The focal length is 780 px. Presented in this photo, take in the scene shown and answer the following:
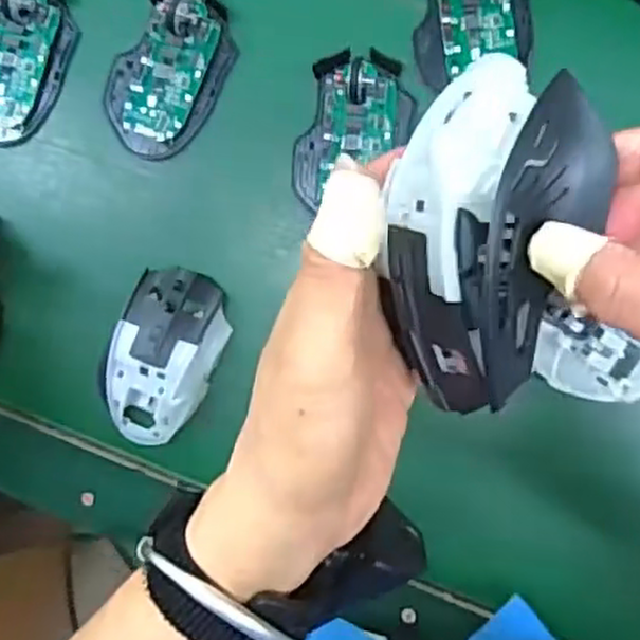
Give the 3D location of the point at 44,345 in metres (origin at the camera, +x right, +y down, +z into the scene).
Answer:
(-0.192, 0.017, 0.549)

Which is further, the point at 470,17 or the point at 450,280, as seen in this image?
the point at 470,17

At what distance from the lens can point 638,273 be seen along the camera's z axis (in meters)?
0.208

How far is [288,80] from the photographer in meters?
0.502

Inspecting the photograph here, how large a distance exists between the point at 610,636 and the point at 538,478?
100 millimetres

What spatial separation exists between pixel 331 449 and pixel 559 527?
34.6cm

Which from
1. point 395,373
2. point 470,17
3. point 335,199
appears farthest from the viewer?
point 470,17

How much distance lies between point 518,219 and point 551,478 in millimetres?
341

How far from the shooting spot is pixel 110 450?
22.33 inches

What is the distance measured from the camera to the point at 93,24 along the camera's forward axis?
0.526m

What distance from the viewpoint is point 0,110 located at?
530 millimetres

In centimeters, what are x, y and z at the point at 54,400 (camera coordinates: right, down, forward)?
(-18.8, 5.6, 55.9)

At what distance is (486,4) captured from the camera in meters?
0.486

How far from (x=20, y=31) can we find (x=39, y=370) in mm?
235

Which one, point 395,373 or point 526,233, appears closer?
point 526,233

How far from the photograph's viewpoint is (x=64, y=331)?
0.545 meters

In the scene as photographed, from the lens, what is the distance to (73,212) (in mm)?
532

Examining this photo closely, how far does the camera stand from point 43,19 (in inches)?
20.53

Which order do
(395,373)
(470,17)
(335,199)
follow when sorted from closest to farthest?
(335,199)
(395,373)
(470,17)

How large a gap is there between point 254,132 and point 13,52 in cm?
17.8

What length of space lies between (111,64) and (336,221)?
0.376 meters

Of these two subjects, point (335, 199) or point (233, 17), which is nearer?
point (335, 199)

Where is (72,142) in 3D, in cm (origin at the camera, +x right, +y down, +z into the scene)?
(-17.1, -12.3, 53.2)
